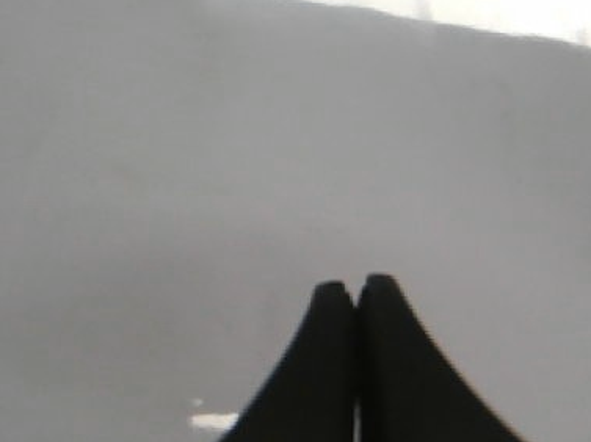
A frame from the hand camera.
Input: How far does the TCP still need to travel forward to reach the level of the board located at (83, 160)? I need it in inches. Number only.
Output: 3.1
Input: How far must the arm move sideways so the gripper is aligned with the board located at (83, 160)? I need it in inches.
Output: 2.7 to the left
